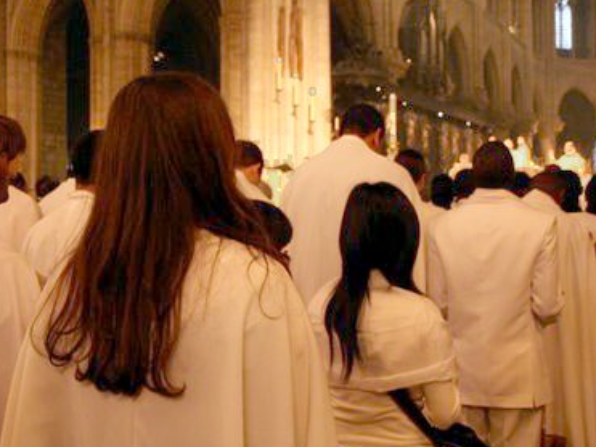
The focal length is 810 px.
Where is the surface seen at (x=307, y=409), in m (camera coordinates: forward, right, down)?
(1.45, 0.02, 0.33)

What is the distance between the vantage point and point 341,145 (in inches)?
188

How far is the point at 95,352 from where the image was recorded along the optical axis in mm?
1398

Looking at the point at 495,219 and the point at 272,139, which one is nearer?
the point at 495,219

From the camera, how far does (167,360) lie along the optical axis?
1.39 metres

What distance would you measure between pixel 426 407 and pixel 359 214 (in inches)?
23.9

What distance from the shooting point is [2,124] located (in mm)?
3375

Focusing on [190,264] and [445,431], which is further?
[445,431]

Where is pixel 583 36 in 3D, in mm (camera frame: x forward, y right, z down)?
(42054, 14740, -9676)

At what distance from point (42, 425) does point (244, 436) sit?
1.27 ft

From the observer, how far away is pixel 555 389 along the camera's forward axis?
169 inches

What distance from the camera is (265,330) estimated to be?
54.6 inches

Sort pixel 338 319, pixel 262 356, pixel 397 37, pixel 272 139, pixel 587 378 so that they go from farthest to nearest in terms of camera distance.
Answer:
1. pixel 397 37
2. pixel 272 139
3. pixel 587 378
4. pixel 338 319
5. pixel 262 356

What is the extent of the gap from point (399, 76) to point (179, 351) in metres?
20.7

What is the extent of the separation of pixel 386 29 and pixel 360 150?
18.5 m

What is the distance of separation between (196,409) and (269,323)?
0.65 ft

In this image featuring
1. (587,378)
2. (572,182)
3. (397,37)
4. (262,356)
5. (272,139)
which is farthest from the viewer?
(397,37)

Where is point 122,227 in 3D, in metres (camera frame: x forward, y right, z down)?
(1.41, -0.31, 0.01)

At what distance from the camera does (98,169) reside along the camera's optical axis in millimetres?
1469

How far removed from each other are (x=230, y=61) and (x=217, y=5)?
5219 millimetres

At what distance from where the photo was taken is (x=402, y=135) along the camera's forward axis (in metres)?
21.4

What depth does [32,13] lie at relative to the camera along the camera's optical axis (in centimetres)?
2104

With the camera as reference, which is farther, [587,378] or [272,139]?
[272,139]
